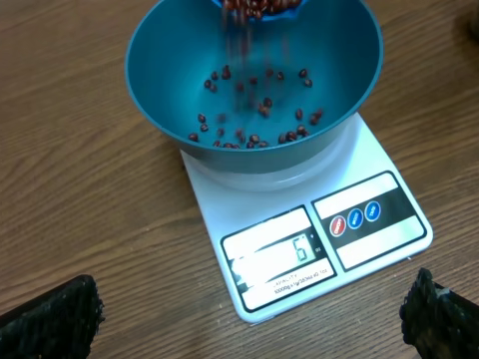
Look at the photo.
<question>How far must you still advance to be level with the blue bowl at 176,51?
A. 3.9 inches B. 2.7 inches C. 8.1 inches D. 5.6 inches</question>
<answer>C</answer>
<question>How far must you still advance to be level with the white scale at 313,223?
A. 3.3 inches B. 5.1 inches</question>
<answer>B</answer>
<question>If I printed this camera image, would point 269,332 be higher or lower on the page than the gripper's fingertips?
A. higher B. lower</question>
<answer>B</answer>
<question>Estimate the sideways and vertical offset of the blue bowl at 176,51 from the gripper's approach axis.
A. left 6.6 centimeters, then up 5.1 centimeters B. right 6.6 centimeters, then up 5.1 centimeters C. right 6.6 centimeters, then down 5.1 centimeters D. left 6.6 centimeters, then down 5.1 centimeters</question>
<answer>A</answer>
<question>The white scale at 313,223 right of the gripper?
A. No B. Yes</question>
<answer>B</answer>
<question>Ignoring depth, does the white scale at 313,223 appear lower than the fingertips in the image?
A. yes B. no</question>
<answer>B</answer>
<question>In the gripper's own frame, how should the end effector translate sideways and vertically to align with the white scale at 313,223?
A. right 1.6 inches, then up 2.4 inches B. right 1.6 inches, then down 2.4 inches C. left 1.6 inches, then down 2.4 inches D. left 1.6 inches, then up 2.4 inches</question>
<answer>B</answer>
